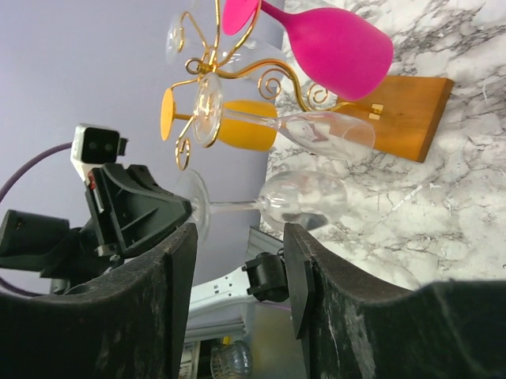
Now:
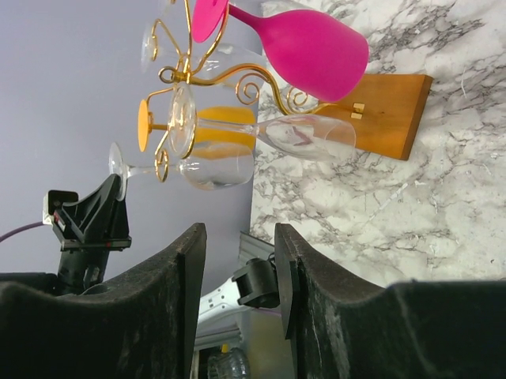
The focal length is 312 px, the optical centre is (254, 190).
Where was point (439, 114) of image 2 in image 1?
[458, 117]
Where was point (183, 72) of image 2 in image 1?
[209, 64]
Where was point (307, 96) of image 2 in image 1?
[327, 94]
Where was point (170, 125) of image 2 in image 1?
[195, 114]
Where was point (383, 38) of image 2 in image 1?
[405, 40]
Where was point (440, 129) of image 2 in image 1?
[459, 132]
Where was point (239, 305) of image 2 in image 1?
[247, 295]
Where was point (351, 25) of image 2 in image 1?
[375, 26]
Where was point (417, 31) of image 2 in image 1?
[440, 34]
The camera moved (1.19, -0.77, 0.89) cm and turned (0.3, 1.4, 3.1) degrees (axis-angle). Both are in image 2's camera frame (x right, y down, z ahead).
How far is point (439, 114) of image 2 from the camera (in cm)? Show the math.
Same point in image 1: (458, 117)
Lens distortion: small
Without the rotation = (458, 117) rotated by (-0.3, -1.4, -3.1) degrees = (443, 109)
Disparity in y = 109 - 114 = -5 px, too small to triangulate
Estimated depth ~ 42.0 cm
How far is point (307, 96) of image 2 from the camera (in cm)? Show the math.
Same point in image 1: (327, 94)
Lens distortion: small
Without the rotation = (327, 94) rotated by (-0.3, -1.4, -3.1) degrees = (314, 93)
Disparity in x = 314 - 307 = 7 px, too small to triangulate
Estimated depth ~ 66.4 cm
